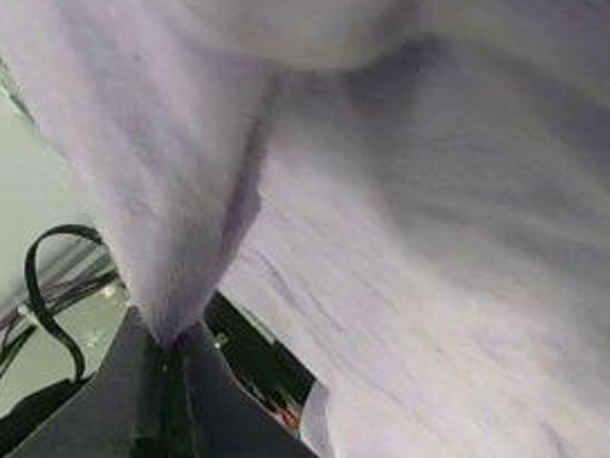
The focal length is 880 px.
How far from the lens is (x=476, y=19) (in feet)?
0.285

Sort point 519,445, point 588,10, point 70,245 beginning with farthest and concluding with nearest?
point 70,245
point 519,445
point 588,10

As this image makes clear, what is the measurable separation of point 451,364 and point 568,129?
10.3 centimetres

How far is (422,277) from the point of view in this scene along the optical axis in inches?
6.22

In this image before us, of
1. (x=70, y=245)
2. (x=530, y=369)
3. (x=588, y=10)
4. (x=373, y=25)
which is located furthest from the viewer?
(x=70, y=245)

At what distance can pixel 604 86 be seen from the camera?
7.9 centimetres

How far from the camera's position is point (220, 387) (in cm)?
10.1

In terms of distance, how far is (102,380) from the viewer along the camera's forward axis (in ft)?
0.334

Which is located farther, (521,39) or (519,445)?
(519,445)

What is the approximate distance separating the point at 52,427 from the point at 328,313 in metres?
0.153

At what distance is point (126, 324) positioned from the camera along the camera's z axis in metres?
0.126

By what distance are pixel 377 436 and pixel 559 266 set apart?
183 mm

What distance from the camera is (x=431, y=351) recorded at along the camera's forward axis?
18.8 centimetres

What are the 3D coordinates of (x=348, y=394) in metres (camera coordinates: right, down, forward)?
(0.013, 0.051, 0.280)

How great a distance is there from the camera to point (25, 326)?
2.598ft

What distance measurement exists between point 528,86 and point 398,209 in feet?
0.179

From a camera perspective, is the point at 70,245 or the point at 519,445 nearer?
the point at 519,445

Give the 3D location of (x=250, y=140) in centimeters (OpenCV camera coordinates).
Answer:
(-0.9, -1.5, 14.4)

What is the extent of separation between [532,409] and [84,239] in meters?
0.675

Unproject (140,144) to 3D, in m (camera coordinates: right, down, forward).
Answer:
(-0.029, -0.015, 0.152)

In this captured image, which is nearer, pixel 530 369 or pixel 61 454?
pixel 61 454

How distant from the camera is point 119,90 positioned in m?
0.148

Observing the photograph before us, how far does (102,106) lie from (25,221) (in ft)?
2.043
